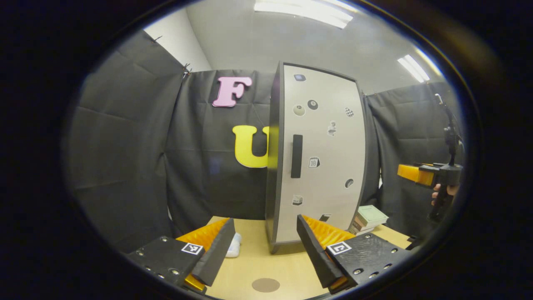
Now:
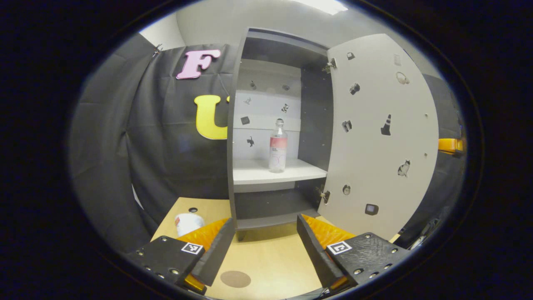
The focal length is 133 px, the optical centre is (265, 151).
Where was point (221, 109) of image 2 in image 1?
[257, 139]
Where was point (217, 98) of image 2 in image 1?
[254, 129]
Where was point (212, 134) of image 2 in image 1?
[250, 162]
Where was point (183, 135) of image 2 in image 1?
[223, 162]
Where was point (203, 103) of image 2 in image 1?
[241, 133]
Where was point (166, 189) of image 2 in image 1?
[201, 209]
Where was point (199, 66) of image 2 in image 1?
[233, 94]
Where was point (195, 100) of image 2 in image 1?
[233, 129]
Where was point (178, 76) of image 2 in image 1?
[214, 104]
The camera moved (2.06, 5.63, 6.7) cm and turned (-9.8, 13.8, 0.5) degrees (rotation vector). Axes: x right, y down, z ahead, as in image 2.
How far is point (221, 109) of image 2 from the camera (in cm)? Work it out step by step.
Match in image 1: (257, 139)
Lens distortion: too large to triangulate
Depth ≈ 73.4 cm
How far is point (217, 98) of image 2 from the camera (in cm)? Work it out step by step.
Match in image 1: (254, 129)
Lens distortion: too large to triangulate
Depth ≈ 72.2 cm
